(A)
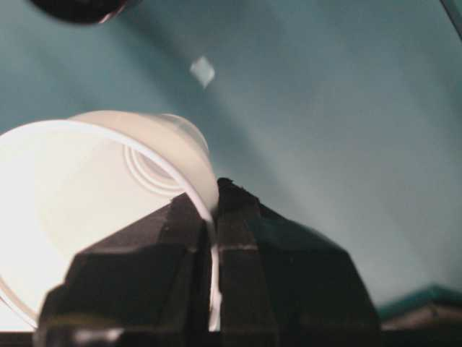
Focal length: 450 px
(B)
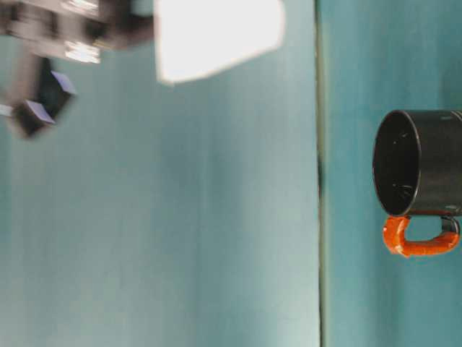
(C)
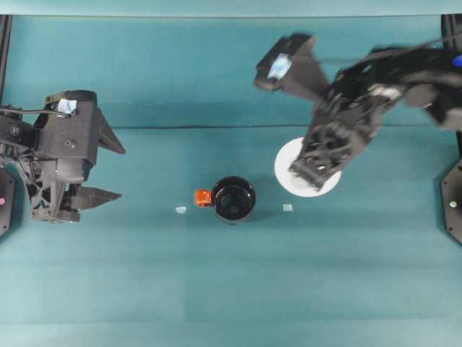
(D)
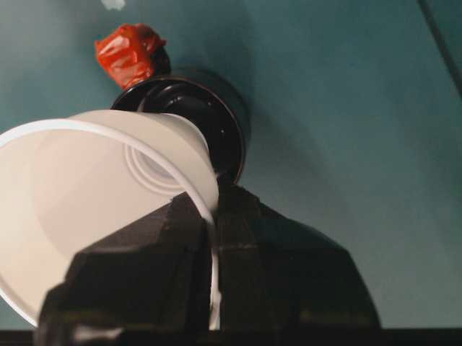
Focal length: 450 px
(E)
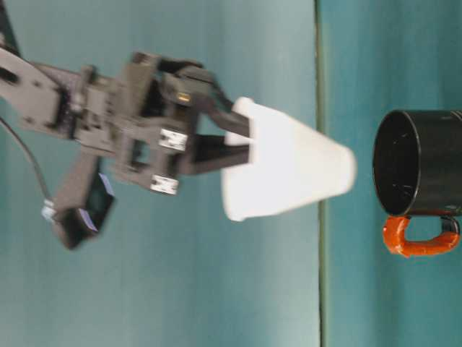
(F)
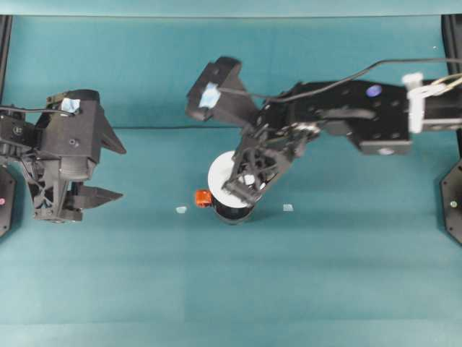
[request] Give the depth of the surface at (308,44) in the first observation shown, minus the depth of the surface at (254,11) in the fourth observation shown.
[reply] 2.1 in
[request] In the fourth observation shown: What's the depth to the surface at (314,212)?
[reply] 11.5 in
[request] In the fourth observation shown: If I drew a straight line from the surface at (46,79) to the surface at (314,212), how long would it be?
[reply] 7.4 in
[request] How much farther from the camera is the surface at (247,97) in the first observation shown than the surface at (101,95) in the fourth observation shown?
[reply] 2.1 in
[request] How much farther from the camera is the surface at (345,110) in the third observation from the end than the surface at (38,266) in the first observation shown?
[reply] 5.1 in
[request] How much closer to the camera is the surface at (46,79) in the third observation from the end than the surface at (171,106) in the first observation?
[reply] 2.5 in
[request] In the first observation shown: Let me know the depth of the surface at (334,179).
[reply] 14.1 in
